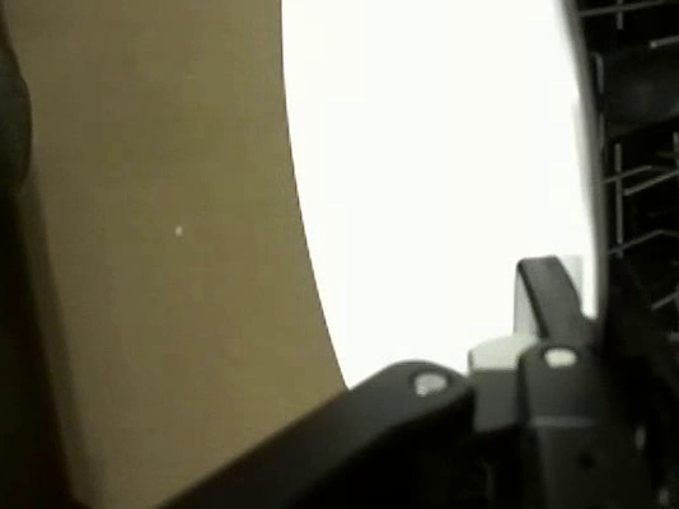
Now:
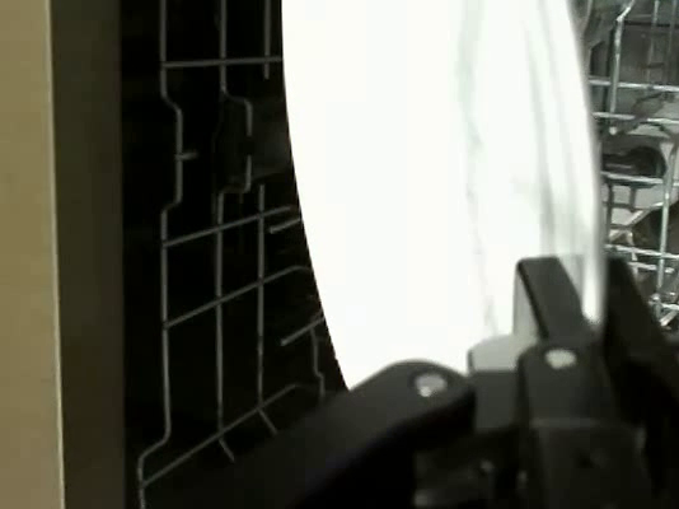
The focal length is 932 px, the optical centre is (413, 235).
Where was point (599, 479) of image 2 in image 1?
on the gripper
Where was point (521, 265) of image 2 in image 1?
moved
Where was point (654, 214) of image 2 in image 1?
out of view
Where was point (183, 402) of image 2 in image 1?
hidden
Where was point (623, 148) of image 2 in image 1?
out of view
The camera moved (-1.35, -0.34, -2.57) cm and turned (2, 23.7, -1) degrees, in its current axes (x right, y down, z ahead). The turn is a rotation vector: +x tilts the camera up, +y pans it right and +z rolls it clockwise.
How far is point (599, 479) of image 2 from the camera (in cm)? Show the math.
In image 1: it moves with the camera, so can't triangulate
Depth ≈ 9.5 cm
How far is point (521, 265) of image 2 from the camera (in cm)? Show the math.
In image 1: it moved, so can't triangulate
Depth ≈ 16.3 cm
